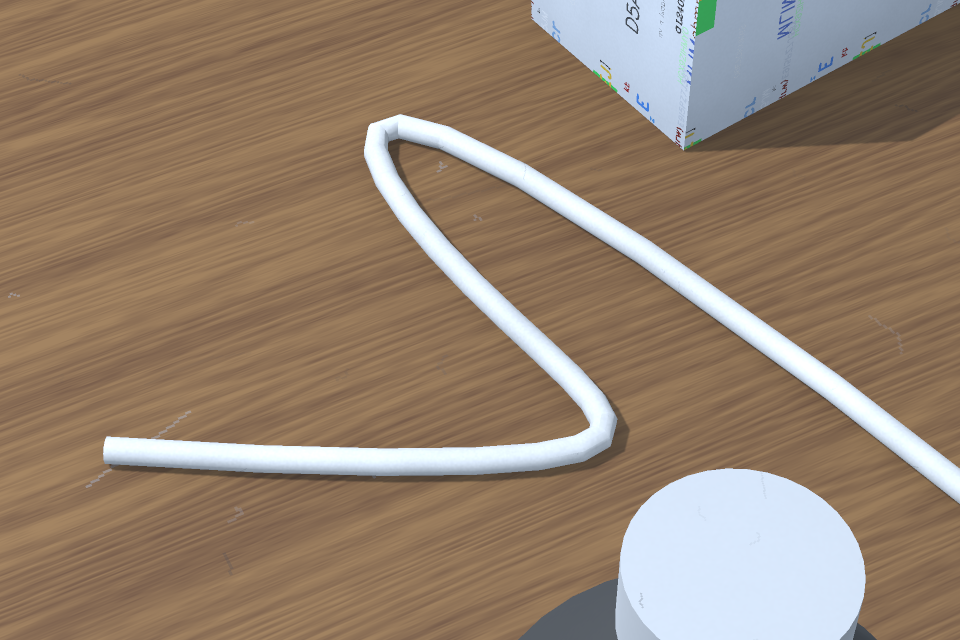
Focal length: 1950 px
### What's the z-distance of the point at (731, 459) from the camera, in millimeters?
458 mm.

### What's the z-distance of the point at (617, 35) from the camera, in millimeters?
528 mm.

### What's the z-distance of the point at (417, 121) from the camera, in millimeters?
526 mm.

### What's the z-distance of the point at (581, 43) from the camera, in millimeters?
546 mm.

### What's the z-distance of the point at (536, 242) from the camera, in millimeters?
505 mm.

